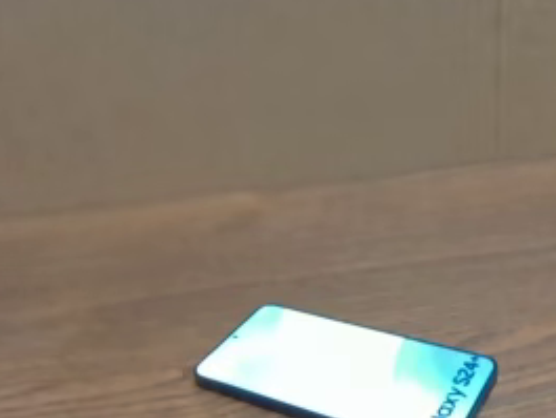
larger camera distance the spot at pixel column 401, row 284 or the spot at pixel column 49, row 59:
The spot at pixel column 49, row 59.
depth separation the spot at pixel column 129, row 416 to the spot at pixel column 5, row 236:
24.6 cm.
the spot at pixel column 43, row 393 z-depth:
41.0 cm.
